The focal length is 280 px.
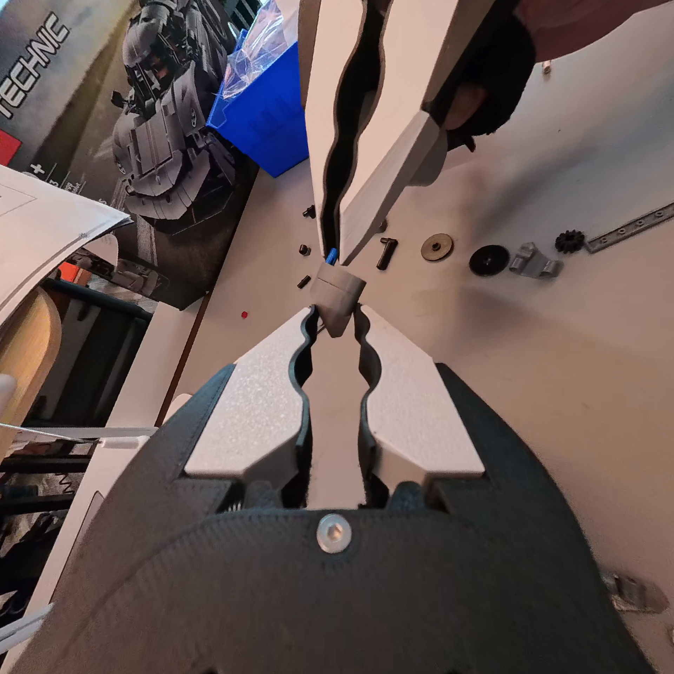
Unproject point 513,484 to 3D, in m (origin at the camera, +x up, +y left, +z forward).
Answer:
(-0.031, -0.038, 0.060)

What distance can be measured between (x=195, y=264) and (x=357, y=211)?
0.352 metres

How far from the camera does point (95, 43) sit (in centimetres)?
29.8

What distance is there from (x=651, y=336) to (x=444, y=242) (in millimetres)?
129

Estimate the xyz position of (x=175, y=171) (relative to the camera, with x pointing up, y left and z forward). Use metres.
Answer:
(0.216, 0.211, 0.368)

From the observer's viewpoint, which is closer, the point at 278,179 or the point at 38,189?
the point at 38,189

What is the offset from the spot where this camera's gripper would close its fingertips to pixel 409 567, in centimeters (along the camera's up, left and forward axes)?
(-5.2, -1.1, -10.7)

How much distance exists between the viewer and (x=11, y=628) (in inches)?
8.18

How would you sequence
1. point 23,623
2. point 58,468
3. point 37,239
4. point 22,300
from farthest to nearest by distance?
point 58,468 > point 23,623 > point 37,239 > point 22,300

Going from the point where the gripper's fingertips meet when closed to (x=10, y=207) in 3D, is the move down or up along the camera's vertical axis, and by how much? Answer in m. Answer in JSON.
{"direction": "up", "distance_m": 0.076}

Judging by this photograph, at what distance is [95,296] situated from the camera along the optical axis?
1022 millimetres

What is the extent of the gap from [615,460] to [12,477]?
243.9 centimetres

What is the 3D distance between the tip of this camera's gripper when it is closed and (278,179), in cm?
35.2

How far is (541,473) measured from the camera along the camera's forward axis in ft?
0.204

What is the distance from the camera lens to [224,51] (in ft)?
1.335

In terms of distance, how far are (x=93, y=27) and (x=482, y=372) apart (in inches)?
19.79

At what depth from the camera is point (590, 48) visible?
20.7 centimetres

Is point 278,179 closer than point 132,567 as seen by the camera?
No

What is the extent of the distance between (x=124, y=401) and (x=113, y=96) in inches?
16.02

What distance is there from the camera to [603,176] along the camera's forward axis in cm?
17.4

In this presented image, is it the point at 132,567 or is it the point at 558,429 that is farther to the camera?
the point at 558,429

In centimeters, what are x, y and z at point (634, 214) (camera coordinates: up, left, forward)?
(6.9, -16.7, 15.9)

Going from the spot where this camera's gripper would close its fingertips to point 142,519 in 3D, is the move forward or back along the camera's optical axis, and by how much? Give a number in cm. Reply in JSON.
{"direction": "back", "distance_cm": 9.7}

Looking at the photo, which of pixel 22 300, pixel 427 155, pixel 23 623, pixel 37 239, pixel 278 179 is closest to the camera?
pixel 427 155

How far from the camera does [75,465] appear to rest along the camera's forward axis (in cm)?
150.1

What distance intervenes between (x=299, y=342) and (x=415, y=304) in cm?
13.8

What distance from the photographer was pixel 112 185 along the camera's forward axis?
1.048 feet
